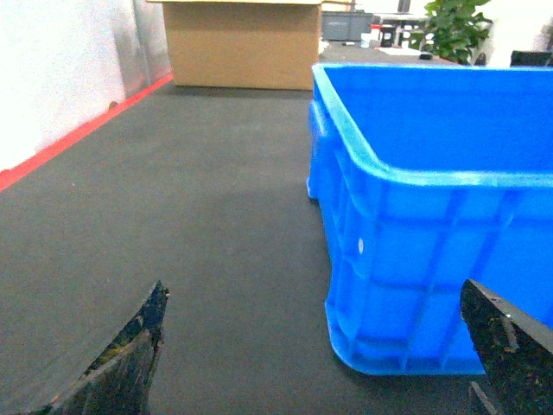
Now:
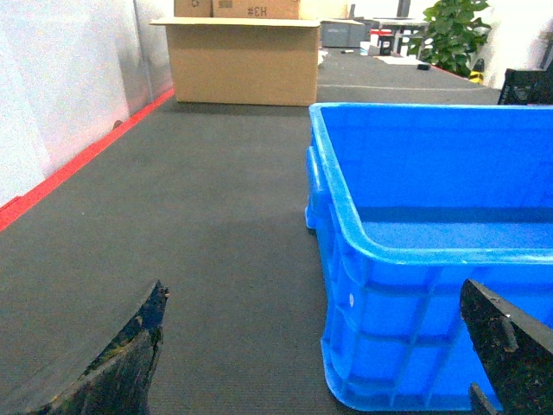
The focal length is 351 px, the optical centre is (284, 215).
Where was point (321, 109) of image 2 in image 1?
[325, 69]
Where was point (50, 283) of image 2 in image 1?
[36, 249]
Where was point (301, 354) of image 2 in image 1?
[304, 318]
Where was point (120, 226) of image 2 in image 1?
[112, 196]
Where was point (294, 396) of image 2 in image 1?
[296, 360]
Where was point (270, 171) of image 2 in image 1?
[270, 147]
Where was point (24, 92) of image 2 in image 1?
[13, 60]
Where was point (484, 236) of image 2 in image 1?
hidden
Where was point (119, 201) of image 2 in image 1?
[112, 173]
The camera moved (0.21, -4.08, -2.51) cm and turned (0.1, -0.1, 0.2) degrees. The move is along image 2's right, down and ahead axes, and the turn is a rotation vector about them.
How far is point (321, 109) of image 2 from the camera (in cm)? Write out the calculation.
In image 1: (325, 69)
Lens distortion: small
With the camera's turn undone = (325, 69) rotated by (-0.1, 0.1, -0.2) degrees = (325, 70)
Parallax in y = 70 - 109 = -39 px
Pixels from centre = 70 - 215 = -145 px
Depth = (focal length * move down - pixels from centre * move ahead) / parallax = (351 * (-4.08) - (-145) * (-2.51)) / (-39) = (-1432.08 - 363.95) / (-39) = -1796.03 / (-39) = 46.1 cm
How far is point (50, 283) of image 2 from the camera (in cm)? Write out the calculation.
In image 1: (36, 249)
Lens distortion: small
With the camera's turn undone = (36, 249) rotated by (-0.1, 0.1, -0.2) degrees = (37, 250)
Parallax in y = 250 - 283 = -33 px
Pixels from centre = 250 - 215 = 35 px
Depth = (focal length * move down - pixels from centre * move ahead) / parallax = (351 * (-4.08) - 35 * (-2.51)) / (-33) = (-1432.08 - (-87.85)) / (-33) = -1344.23 / (-33) = 40.7 cm
